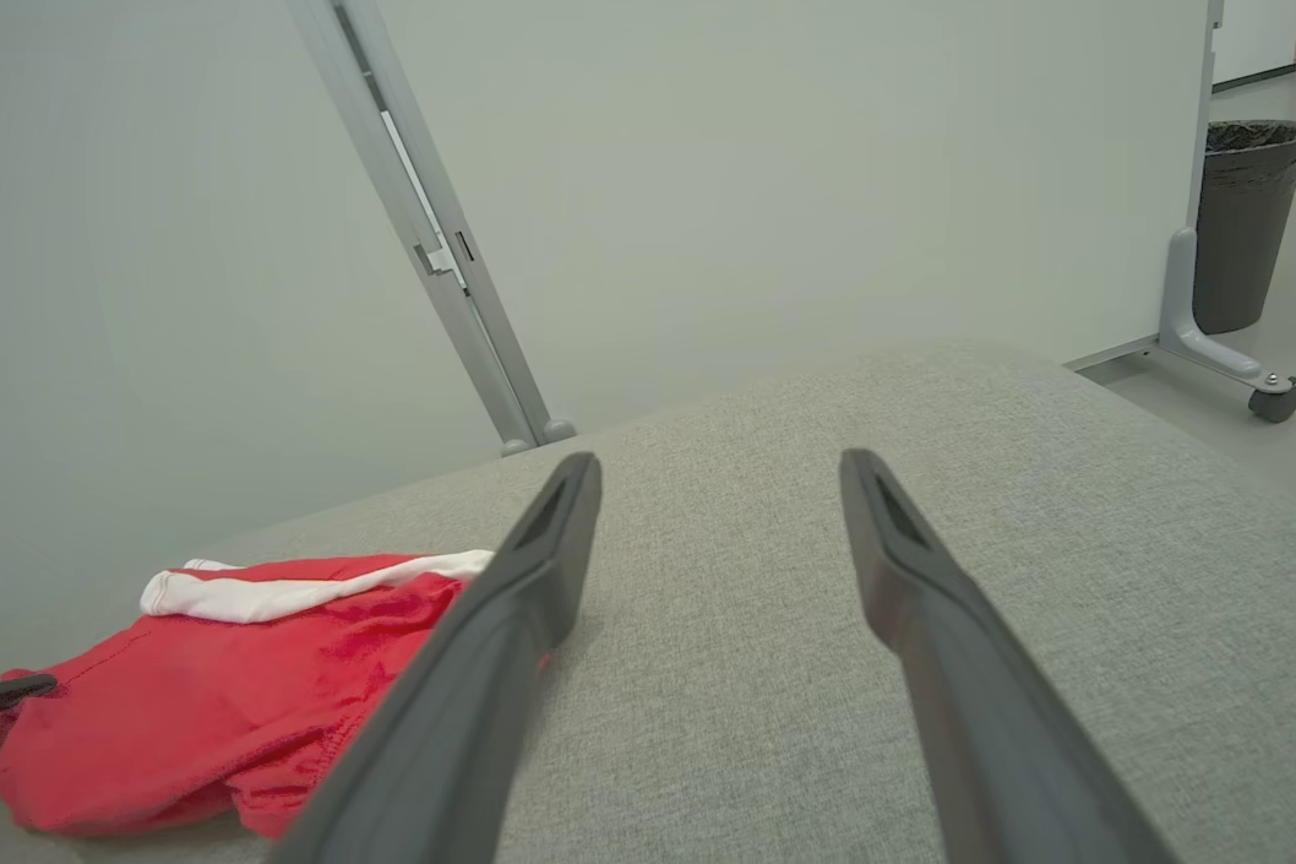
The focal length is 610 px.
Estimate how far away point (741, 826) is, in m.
0.185
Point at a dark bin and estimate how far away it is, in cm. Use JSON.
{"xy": [1257, 148], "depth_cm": 79.2}
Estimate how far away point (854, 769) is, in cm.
19.1
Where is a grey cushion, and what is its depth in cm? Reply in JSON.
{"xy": [1268, 678], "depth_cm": 18.1}
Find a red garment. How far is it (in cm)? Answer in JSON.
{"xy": [201, 718], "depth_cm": 24.9}
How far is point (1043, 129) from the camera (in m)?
0.714
